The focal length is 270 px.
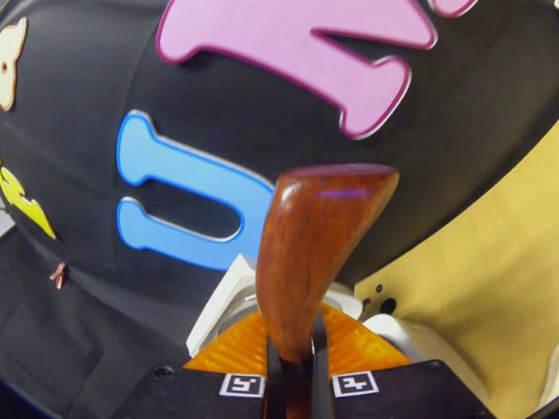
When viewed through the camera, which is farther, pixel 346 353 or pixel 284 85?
pixel 284 85

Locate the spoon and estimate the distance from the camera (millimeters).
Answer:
(321, 250), 72 millimeters

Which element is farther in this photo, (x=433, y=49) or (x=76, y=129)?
(x=76, y=129)

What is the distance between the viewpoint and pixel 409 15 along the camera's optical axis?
188 mm

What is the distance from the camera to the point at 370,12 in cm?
19.2

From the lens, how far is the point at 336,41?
221 millimetres

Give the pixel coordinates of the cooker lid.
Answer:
(221, 300)

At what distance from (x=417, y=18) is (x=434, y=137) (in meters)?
0.196

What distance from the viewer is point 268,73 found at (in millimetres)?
251

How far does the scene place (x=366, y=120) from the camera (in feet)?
0.966

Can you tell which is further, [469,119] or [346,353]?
[469,119]

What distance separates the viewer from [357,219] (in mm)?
69

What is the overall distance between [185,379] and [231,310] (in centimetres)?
27.6

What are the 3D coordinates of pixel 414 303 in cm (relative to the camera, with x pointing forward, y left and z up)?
(51.3, -31.2, -25.6)

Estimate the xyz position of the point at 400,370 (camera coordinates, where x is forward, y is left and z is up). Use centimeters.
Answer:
(6.6, -4.0, -6.4)

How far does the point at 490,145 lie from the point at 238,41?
0.433 metres

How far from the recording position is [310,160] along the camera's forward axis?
34.0 centimetres

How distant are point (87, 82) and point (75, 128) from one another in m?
0.089

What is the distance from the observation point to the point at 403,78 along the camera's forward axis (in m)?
0.252
